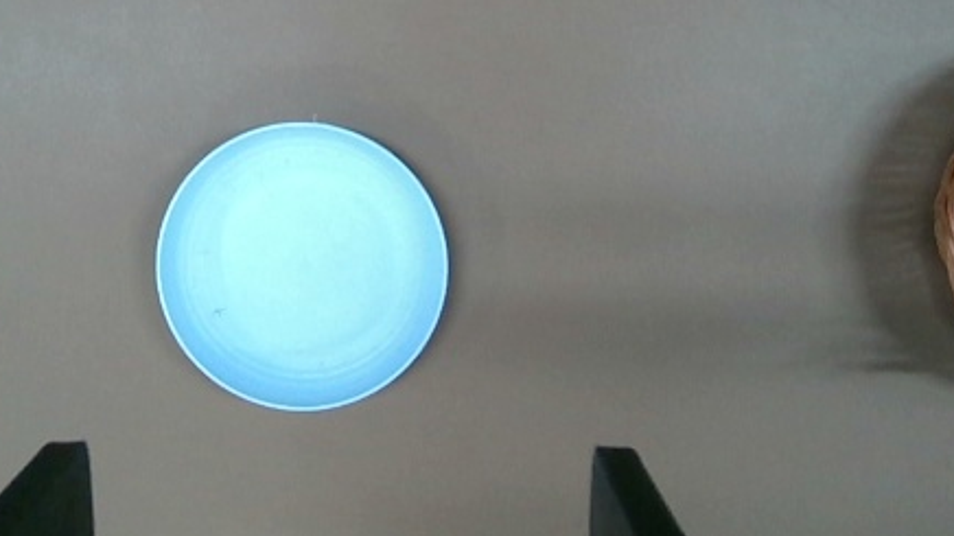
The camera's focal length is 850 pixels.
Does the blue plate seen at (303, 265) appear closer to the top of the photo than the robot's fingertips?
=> Yep.
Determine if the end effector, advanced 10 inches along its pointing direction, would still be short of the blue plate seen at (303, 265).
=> Yep.
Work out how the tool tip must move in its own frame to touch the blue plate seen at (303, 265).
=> The hand-frame displacement from the fingertips to the blue plate seen at (303, 265) is 5.4 centimetres left, 3.8 centimetres down and 42.6 centimetres forward.
